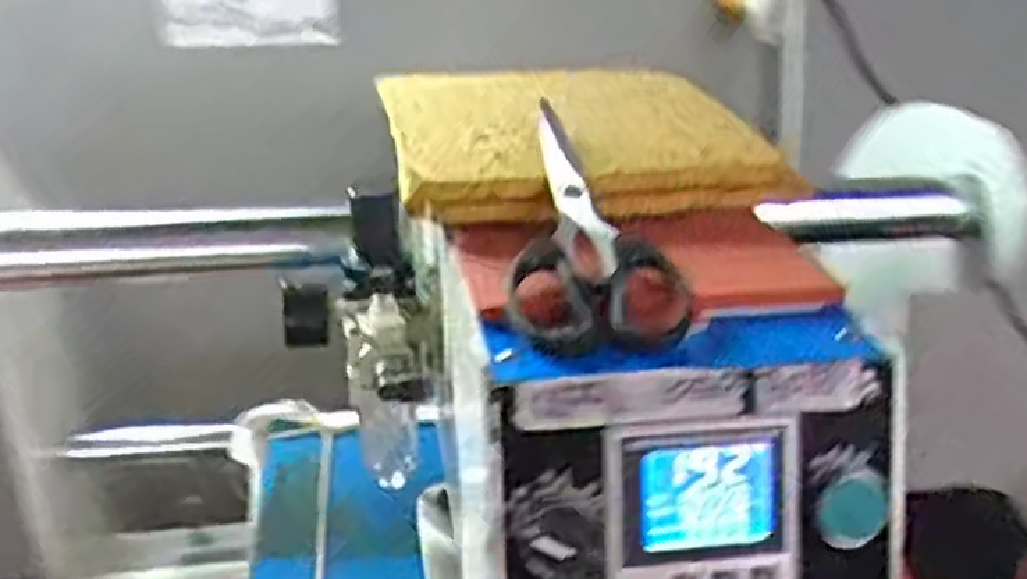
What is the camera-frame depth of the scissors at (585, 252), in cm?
44.7
